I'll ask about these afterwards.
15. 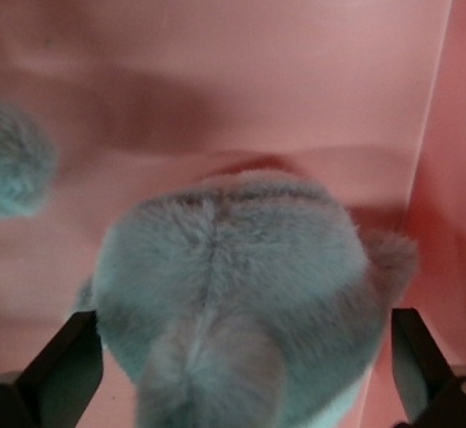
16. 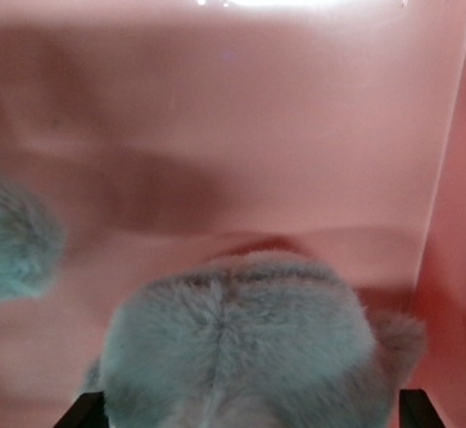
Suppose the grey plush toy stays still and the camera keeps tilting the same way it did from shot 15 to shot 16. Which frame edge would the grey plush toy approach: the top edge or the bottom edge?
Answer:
the bottom edge
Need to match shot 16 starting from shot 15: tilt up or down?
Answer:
up
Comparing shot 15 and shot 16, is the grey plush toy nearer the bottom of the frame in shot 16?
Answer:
yes
